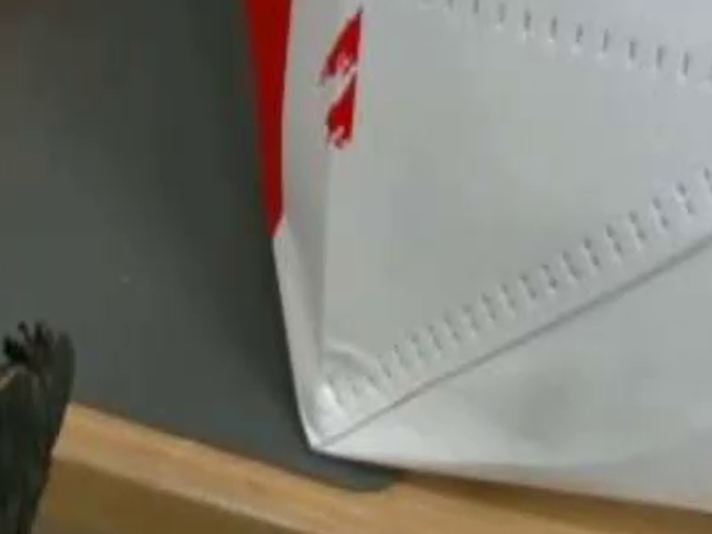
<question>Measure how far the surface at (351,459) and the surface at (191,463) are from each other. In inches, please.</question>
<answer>Approx. 1.7in.</answer>
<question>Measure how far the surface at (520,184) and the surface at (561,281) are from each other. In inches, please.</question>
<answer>Approx. 0.8in.</answer>
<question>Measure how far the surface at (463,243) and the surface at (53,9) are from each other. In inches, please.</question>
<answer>Approx. 8.7in.</answer>
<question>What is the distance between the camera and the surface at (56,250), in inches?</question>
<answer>Approx. 10.4in.</answer>
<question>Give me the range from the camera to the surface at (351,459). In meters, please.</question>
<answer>Approx. 0.230m.</answer>
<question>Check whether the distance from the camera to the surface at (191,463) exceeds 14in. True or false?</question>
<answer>False.</answer>
